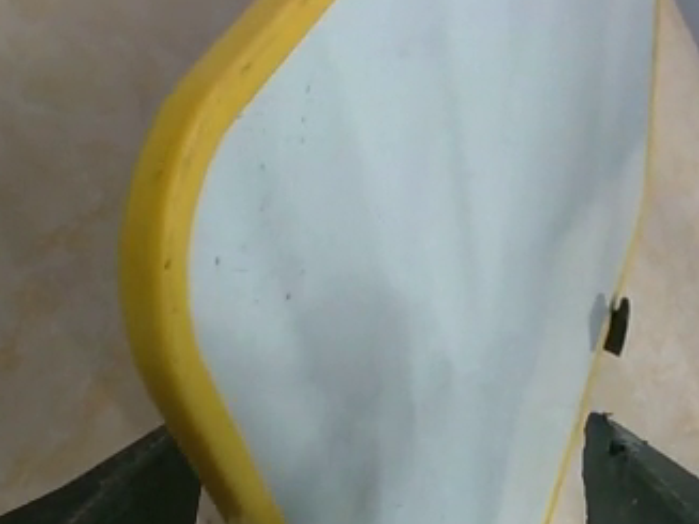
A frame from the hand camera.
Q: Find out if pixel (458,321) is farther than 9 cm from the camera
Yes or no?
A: yes
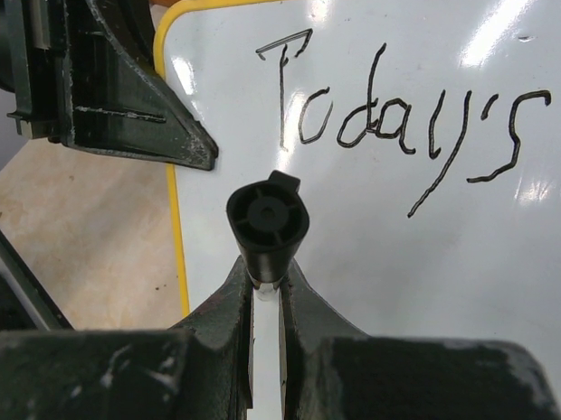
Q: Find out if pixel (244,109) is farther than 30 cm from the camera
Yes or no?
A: no
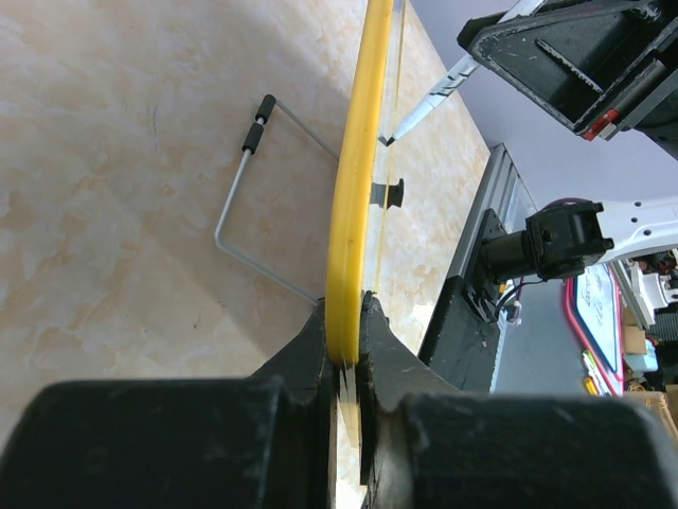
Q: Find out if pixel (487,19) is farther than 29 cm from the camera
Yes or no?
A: no
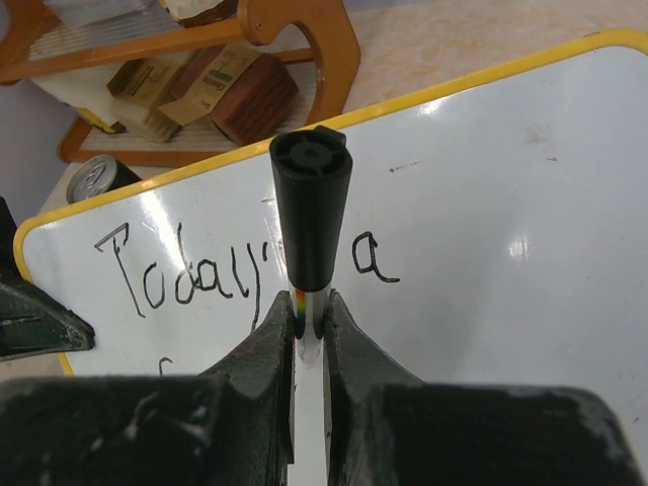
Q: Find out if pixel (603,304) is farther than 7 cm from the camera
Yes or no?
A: yes
